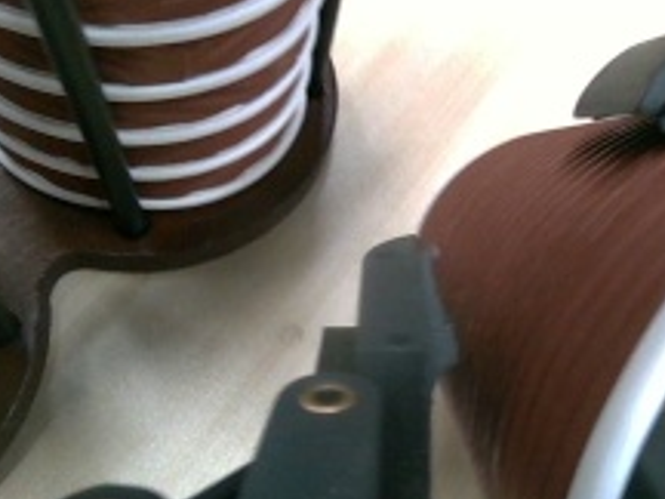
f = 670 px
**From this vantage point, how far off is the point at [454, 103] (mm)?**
Roughly 215 mm.

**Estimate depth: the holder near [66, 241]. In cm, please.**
Roughly 16.7 cm.

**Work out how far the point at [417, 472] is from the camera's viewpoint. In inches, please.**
Roughly 3.0 in.

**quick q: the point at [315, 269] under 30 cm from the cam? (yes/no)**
Yes.

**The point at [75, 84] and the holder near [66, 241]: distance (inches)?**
Roughly 2.4 in.

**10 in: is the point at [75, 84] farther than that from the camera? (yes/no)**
No.

